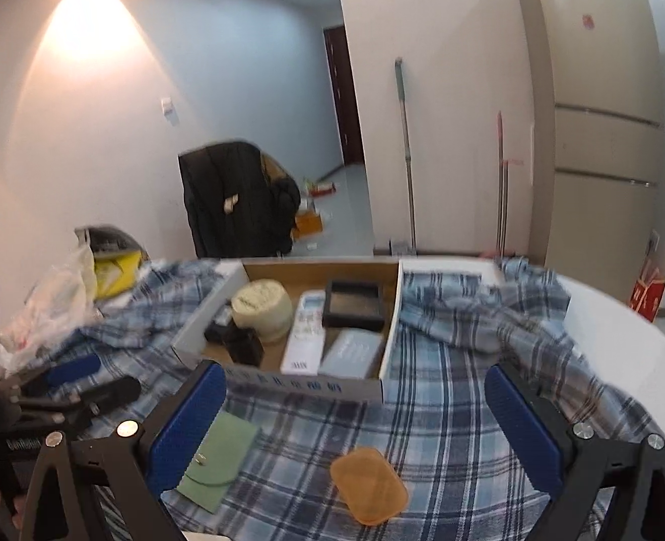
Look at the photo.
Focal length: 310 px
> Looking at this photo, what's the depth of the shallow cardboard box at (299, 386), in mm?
269 mm
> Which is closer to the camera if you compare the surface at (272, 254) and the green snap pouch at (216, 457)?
the green snap pouch at (216, 457)
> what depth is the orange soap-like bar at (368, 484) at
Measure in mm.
176 mm
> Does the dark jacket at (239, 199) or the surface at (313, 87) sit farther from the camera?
the surface at (313, 87)
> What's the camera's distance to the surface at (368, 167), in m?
1.669 m
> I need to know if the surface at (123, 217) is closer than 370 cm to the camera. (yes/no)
yes
